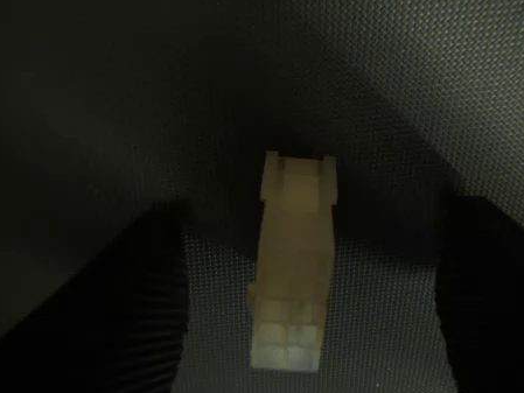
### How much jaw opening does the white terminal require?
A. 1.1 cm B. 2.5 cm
A

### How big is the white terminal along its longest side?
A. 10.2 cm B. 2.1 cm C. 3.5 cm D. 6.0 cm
C

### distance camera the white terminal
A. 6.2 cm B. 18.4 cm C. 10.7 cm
C

